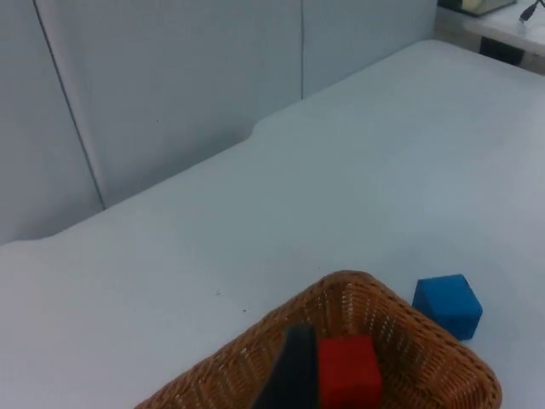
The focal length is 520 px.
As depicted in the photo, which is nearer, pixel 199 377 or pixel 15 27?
pixel 199 377

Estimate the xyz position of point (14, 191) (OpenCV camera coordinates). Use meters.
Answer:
(-0.326, -0.028, 0.655)

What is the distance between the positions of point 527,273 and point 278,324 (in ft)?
1.038

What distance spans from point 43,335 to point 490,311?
48.7 cm

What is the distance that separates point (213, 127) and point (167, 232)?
22.3 cm

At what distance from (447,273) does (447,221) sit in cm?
9.7

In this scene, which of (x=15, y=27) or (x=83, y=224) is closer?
(x=15, y=27)

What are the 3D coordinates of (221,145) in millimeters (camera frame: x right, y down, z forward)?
(-91, -115, 869)

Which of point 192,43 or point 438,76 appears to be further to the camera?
point 438,76

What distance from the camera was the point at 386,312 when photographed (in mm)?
511

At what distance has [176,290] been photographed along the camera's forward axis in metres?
0.612

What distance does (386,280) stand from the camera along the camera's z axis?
0.613m

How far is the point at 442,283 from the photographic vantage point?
542mm

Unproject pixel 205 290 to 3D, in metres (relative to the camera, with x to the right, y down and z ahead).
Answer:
(-0.083, 0.090, 0.610)

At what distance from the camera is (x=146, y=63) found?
695 mm

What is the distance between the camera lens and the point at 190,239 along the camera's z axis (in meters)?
0.679

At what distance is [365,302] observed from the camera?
527 mm

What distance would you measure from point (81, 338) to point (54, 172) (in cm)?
23.3

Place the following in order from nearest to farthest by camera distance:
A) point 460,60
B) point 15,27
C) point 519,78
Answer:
point 15,27
point 519,78
point 460,60

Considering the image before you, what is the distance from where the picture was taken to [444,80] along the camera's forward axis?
39.12 inches

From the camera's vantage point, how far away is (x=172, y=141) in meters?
0.792

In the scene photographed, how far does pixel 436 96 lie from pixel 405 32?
0.226m

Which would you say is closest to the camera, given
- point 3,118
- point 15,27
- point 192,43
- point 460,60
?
point 15,27
